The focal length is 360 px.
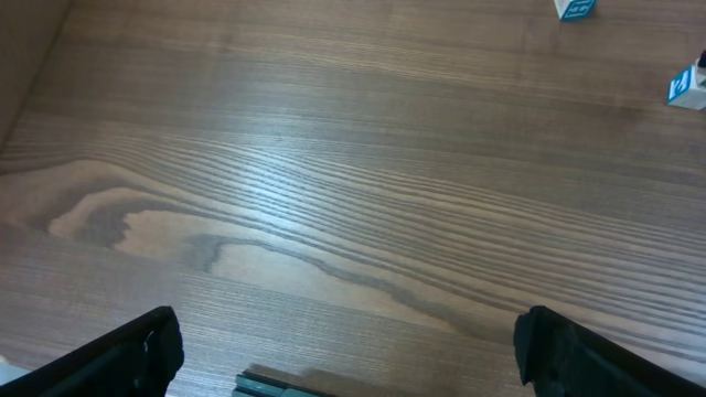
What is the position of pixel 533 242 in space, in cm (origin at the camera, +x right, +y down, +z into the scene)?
(18.0, 4.3, 35.9)

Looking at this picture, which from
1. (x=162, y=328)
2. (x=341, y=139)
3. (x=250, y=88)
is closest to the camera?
(x=162, y=328)

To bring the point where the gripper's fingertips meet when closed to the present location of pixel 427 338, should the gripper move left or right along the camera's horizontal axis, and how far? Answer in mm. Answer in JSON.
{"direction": "right", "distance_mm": 72}

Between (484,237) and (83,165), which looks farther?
(83,165)

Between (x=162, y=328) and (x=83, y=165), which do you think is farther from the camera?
(x=83, y=165)

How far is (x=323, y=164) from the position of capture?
407 millimetres

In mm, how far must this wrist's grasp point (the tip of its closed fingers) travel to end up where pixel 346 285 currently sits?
281

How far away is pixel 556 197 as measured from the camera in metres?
0.367

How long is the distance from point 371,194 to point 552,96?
0.752 ft

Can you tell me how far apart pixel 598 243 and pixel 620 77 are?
0.189 m

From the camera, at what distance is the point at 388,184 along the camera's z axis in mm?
392

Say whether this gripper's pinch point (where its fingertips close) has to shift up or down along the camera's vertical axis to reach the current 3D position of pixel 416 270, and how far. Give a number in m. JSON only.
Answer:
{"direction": "down", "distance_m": 0.039}

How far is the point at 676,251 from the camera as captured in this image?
0.340 metres

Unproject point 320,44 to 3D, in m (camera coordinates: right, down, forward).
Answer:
(-0.043, -0.194, 0.449)

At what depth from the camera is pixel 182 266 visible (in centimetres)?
39.8

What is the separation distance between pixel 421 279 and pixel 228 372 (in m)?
0.218

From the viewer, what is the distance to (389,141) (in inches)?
15.92

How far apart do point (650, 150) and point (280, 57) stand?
0.428 m

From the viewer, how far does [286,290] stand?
1.237 ft

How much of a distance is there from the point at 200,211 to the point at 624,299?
0.448 metres

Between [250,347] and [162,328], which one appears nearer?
[162,328]

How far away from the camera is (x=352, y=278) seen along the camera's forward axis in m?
0.372

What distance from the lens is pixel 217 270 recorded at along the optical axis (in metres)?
0.391

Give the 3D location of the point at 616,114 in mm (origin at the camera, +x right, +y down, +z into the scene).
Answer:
(281, -92, 381)

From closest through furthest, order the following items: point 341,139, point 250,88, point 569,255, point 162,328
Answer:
point 162,328 < point 569,255 < point 341,139 < point 250,88

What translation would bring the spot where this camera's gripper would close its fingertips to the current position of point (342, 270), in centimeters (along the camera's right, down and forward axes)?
(-1.2, 4.1, 28.0)

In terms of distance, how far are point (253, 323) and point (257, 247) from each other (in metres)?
0.079
